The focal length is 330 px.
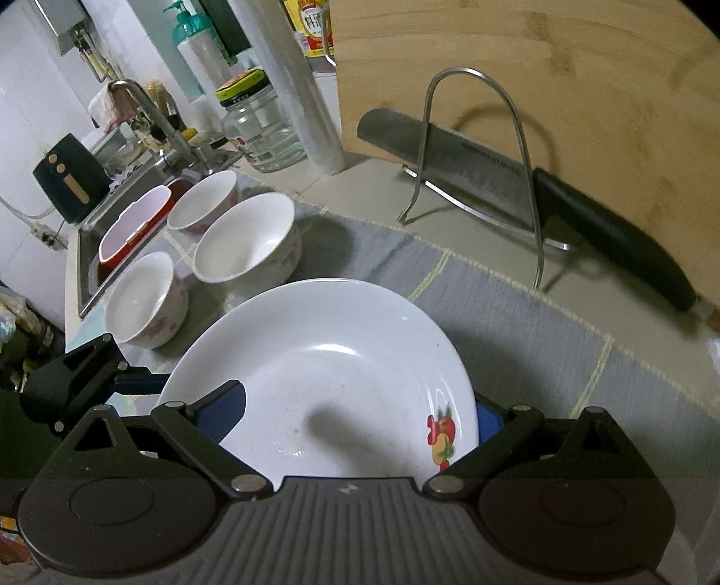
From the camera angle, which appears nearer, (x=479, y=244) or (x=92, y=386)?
(x=92, y=386)

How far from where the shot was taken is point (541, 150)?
17.0 cm

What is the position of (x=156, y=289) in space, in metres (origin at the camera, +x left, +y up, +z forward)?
(0.225, 0.021, 0.348)

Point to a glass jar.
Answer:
(261, 126)

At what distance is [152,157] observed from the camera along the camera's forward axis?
0.908 m

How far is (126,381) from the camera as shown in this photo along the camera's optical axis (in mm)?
176

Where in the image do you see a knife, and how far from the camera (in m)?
(473, 162), 0.206 m

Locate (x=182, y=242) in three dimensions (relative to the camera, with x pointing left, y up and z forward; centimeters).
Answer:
(23.9, 9.4, 43.4)

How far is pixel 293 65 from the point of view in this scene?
0.284 meters

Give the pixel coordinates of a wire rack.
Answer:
(477, 77)

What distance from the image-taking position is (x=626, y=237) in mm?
137

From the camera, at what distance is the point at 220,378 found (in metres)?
0.178

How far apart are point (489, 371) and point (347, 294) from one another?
0.111 m

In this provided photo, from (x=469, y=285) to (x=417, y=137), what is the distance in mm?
121

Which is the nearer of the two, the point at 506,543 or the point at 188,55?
the point at 506,543

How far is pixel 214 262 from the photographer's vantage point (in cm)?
31.2

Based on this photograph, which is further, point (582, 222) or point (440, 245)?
point (440, 245)

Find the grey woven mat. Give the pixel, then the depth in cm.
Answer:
(518, 315), 21.5 cm

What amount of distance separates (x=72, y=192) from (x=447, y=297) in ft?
3.967

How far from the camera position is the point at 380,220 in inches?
12.53

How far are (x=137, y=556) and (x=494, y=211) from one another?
0.294 m
